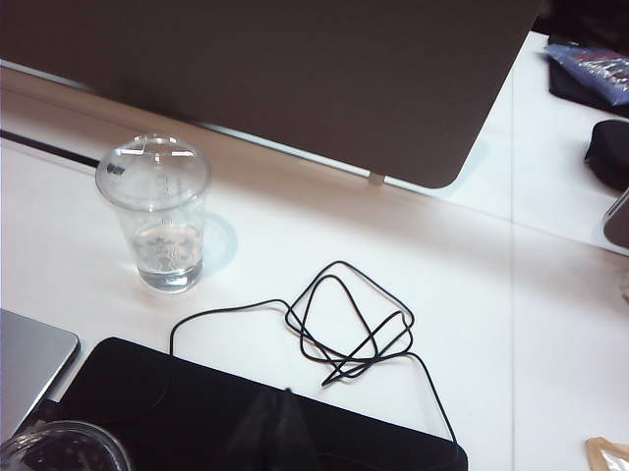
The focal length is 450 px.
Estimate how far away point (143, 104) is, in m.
0.667
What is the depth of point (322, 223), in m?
0.585
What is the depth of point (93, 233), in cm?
52.3
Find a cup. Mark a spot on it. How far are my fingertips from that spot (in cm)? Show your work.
Where the fingertips would meet: pixel (278, 407), depth ~ 9.6 cm
Cup: pixel (153, 177), depth ~ 39.3 cm
Ahead = object depth - fingertip depth = 39.3 - 9.6 = 29.7 cm
Right of the fingertips ~ -13.7 cm
Down from the fingertips ~ -8.7 cm
Distance = sqrt(ahead**2 + right**2 + down**2) = sqrt(29.7**2 + (-13.7)**2 + (-8.7)**2) = 33.8 cm
